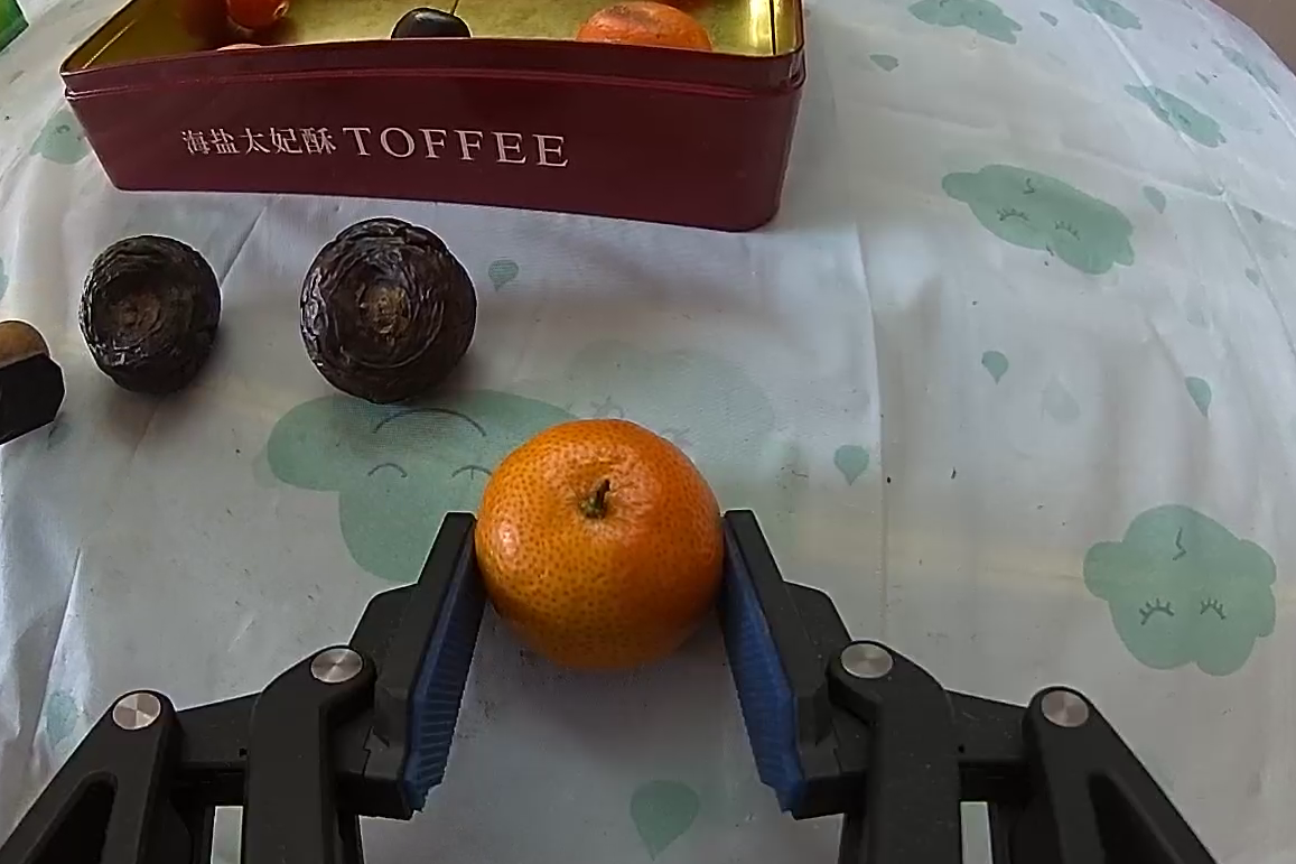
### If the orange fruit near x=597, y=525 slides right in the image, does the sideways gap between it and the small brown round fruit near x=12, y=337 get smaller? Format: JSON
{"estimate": "no"}

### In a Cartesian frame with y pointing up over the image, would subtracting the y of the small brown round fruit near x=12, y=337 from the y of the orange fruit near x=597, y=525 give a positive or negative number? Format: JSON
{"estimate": "negative"}

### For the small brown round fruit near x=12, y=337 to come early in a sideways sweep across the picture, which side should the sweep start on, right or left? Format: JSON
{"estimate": "left"}

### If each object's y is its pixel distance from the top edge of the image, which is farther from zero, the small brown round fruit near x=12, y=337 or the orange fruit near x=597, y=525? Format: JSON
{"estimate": "the orange fruit"}

